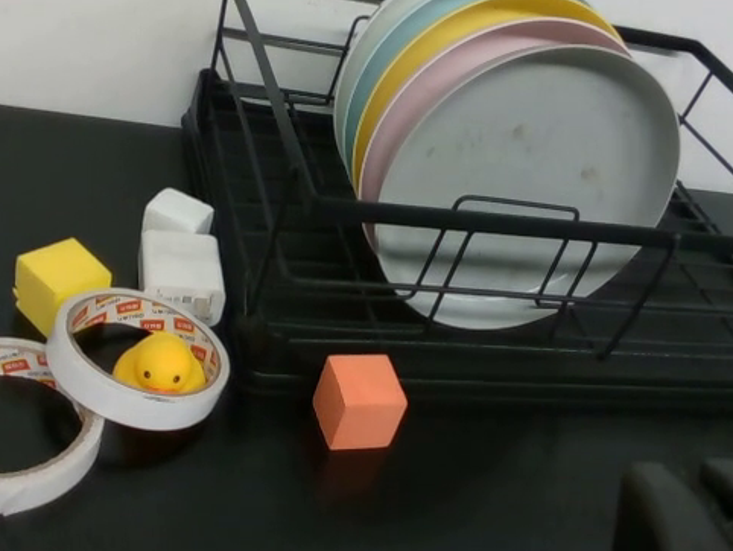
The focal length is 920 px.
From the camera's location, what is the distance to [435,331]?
0.599 m

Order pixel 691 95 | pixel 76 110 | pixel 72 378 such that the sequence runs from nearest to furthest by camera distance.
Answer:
pixel 72 378
pixel 76 110
pixel 691 95

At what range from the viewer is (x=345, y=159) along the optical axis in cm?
60.9

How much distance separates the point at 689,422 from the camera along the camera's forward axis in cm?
61.4

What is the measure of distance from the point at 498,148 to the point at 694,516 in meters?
0.498

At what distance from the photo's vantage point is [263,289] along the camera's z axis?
57.1cm

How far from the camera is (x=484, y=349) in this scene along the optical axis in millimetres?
584

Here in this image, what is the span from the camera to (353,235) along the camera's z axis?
2.122 feet

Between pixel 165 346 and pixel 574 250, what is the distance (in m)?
0.284

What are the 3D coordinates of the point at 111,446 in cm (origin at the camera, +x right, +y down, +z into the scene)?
(-12.9, 8.7, 46.1)

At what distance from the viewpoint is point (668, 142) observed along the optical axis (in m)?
0.596

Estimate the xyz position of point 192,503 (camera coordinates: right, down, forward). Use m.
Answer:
(-0.086, 0.112, 0.447)

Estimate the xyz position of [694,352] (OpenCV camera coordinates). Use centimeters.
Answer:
(22.8, 5.4, 65.1)

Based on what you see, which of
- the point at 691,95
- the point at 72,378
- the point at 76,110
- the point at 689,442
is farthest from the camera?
the point at 691,95

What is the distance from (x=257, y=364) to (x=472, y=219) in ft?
0.484

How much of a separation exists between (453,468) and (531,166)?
0.202 meters

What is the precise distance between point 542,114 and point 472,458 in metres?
0.215

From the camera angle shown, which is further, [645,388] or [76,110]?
[76,110]

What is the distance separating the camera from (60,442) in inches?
17.87

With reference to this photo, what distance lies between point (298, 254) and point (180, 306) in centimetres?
10.4

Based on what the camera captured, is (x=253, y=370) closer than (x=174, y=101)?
Yes

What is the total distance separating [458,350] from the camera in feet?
1.923

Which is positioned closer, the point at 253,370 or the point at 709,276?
the point at 253,370
